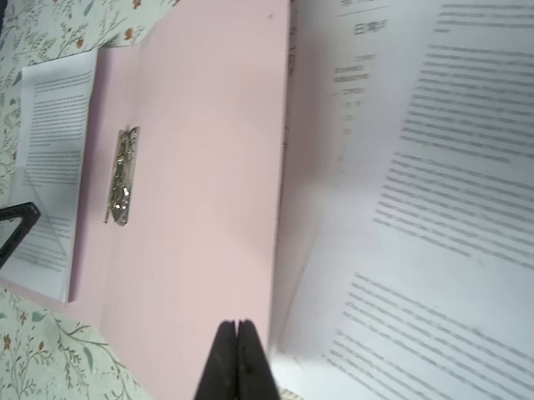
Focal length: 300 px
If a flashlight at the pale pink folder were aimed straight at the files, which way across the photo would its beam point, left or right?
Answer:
left
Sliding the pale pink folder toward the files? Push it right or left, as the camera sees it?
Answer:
left
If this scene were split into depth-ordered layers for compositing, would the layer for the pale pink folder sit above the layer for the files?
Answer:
yes
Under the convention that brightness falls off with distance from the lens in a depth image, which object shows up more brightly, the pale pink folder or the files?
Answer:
the pale pink folder
